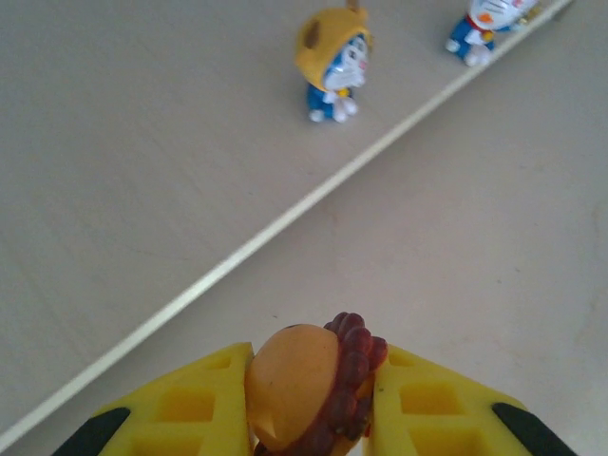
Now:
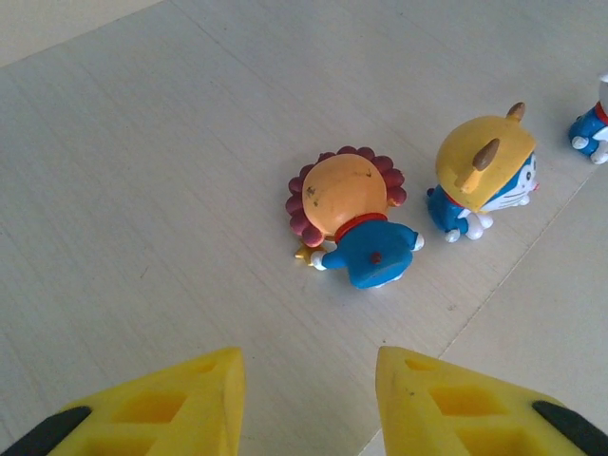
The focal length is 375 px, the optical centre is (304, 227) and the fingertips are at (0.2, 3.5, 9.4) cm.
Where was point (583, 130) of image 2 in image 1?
[455, 34]
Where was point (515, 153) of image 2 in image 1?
[336, 34]
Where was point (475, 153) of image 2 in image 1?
[305, 36]
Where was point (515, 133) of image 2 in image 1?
[338, 18]
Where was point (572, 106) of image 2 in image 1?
[454, 13]
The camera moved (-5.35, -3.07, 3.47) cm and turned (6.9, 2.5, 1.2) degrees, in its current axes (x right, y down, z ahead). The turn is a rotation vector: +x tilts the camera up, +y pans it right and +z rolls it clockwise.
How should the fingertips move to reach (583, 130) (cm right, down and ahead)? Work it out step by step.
Same point in image 1: (455, 34)
Lens distortion: small
With the camera's turn undone = (455, 34) rotated by (-6.9, -2.5, -1.2) degrees = (426, 88)
Shift in x = 426 - 583 = -157 px
Pixels from centre = 426 - 304 = 122 px
Depth = (focal length * move right - pixels from centre * move ahead) / shift = (375 * (-5.35) - 122 * 3.47) / (-157) = (-2006.25 - 423.34) / (-157) = -2429.59 / (-157) = 15.5 cm
Right of the camera ≈ 11.7 cm
Down from the camera ≈ -4.1 cm
Offset = (right, down, depth) - fingertips = (11.7, -4.1, 15.5) - (0.2, 3.5, 9.4) = (11.5, -7.6, 6.1) cm
Between the fingers? no
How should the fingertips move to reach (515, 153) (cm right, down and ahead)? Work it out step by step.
Same point in image 1: (336, 34)
Lens distortion: small
With the camera's turn undone = (336, 34) rotated by (-6.9, -2.5, -1.2) degrees = (315, 88)
Shift in x = 315 - 515 = -200 px
Pixels from centre = 315 - 304 = 11 px
Depth = (focal length * move right - pixels from centre * move ahead) / shift = (375 * (-5.35) - 11 * 3.47) / (-200) = (-2006.25 - 38.17) / (-200) = -2044.42 / (-200) = 10.2 cm
Right of the camera = (x - centre x) * depth / focal length = (515 - 304) * 10.2 / 375 = 5.7 cm
Down from the camera = (y - centre y) * depth / focal length = (153 - 227) * 10.2 / 375 = -2.0 cm
Offset = (right, down, depth) - fingertips = (5.7, -2.0, 10.2) - (0.2, 3.5, 9.4) = (5.5, -5.5, 0.8) cm
Between the fingers? no
